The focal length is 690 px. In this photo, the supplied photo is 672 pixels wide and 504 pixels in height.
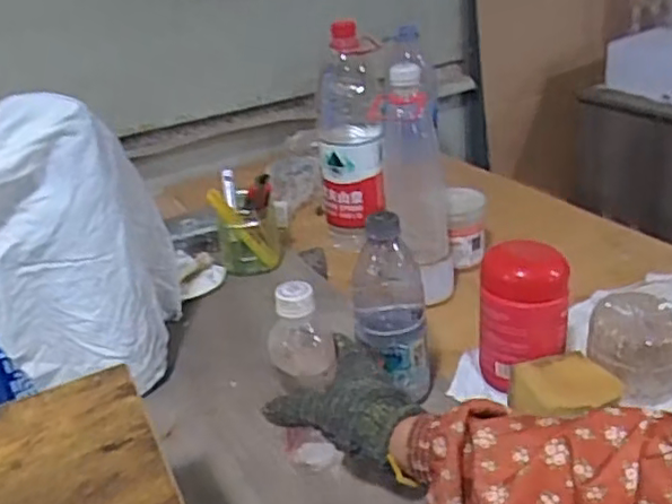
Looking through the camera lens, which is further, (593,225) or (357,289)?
(593,225)

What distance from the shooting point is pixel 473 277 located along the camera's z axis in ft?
2.951

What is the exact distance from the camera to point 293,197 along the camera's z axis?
3.835 feet

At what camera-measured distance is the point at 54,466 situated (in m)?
0.396

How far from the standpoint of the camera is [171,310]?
852 millimetres

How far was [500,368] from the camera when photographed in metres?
0.672

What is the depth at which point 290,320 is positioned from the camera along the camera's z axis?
0.554 meters

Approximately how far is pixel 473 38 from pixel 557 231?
0.599 m

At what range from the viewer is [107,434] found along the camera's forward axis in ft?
1.361

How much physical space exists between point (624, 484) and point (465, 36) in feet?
3.891

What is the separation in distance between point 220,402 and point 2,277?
237 millimetres

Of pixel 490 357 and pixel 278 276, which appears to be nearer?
pixel 490 357

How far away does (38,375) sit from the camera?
0.664 metres

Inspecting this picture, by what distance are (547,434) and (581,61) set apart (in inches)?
51.84

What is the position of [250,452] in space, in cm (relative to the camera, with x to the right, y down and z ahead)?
(-7.9, 18.4, 63.5)

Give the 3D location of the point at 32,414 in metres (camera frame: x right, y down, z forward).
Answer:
(-0.194, 0.103, 0.441)

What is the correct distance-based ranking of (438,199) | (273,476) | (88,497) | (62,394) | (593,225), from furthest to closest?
(593,225), (438,199), (273,476), (62,394), (88,497)

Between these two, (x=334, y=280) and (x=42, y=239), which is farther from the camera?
(x=334, y=280)

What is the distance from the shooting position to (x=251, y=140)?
1.286m

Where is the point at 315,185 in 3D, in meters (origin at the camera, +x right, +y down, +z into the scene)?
(-0.035, -0.113, 1.177)

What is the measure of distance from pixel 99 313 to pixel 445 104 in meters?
0.982

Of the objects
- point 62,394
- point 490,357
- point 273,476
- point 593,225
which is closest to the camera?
point 62,394

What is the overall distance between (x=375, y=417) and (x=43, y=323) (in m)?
0.333
